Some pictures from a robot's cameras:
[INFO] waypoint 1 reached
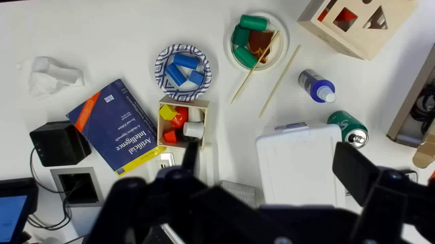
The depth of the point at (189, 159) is 0.131 m.
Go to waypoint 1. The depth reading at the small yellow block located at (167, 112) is 0.667 m.
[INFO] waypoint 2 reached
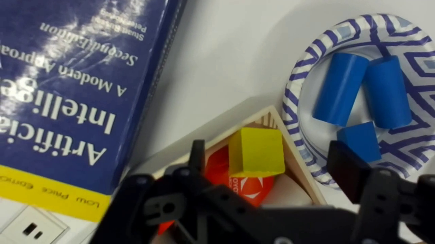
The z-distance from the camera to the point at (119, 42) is 0.175 m.
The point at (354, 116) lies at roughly 0.255 m from the camera.
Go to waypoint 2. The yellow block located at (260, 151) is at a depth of 0.177 m.
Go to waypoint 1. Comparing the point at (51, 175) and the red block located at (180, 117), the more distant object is the point at (51, 175).
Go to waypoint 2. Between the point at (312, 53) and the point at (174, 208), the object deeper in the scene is the point at (312, 53).
